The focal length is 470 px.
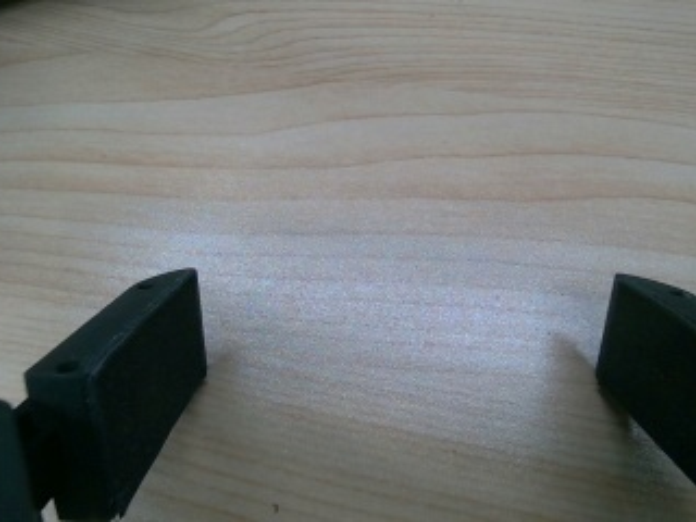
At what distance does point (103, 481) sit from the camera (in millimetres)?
53

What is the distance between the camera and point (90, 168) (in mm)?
104

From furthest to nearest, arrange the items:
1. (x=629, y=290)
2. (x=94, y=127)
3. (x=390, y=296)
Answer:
(x=94, y=127) → (x=390, y=296) → (x=629, y=290)

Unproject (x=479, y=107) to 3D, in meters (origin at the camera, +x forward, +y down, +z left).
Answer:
(0.111, -0.036, -0.031)

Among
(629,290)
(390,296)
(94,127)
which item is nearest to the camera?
(629,290)

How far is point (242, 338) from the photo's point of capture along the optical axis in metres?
0.084

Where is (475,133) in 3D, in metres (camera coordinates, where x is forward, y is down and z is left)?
(0.107, -0.029, -0.029)

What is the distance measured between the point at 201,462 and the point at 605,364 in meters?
0.067

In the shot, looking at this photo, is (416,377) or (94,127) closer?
(416,377)

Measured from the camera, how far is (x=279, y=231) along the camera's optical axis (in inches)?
3.75

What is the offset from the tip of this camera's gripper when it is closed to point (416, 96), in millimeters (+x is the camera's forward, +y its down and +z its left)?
(1, -46, -5)

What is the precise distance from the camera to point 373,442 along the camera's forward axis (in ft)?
0.246

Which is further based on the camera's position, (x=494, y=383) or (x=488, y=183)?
(x=488, y=183)

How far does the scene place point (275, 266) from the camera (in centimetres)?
9.1

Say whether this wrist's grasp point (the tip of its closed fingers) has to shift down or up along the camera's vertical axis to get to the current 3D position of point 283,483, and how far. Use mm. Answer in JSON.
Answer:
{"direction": "down", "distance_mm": 28}

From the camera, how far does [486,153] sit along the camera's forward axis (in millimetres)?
104

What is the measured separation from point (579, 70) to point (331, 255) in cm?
8.1

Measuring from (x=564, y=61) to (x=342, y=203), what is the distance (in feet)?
0.233

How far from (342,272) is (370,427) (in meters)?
0.029

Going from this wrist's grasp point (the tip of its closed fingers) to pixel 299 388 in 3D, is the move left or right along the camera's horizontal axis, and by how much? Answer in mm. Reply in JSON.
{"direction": "left", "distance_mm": 19}

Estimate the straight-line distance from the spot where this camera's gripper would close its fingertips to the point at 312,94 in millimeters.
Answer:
51

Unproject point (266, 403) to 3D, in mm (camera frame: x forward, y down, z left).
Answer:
(79, 24, 13)

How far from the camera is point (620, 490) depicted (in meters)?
0.071

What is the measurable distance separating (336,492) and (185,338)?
3.3 cm

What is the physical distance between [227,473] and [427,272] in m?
0.049

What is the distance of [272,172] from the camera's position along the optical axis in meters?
0.102

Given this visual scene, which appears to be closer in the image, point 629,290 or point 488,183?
point 629,290
